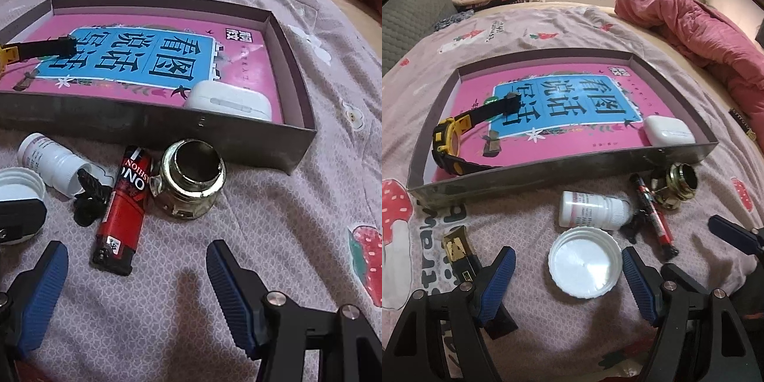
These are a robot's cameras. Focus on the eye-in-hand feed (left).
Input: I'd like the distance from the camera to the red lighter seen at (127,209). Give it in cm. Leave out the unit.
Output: 14.4
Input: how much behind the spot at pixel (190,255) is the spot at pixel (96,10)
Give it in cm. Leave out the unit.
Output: 14.0
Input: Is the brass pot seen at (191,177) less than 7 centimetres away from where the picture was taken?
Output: no
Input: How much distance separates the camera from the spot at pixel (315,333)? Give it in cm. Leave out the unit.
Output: 7.1
